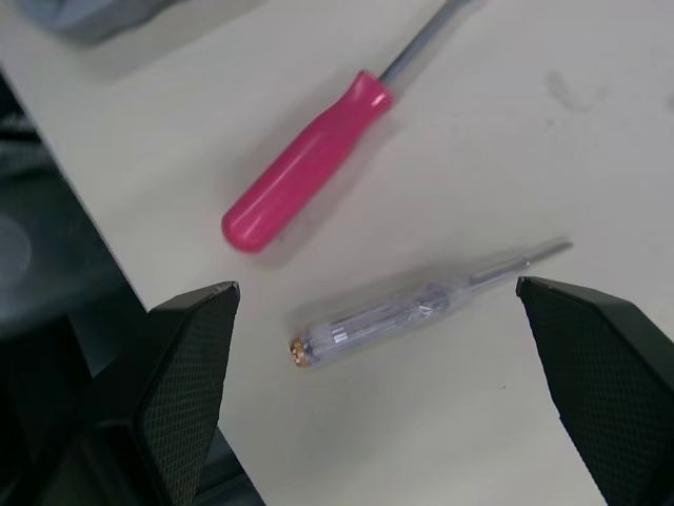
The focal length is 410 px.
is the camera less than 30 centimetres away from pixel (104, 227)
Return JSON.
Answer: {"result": true}
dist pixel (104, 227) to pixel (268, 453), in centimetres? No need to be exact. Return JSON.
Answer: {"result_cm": 13}
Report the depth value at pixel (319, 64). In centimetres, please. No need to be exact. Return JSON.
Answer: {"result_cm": 18}
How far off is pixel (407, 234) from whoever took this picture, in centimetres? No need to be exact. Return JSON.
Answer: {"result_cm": 19}
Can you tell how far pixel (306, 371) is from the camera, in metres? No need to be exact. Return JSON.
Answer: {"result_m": 0.19}
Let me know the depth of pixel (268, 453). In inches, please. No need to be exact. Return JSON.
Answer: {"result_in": 7}
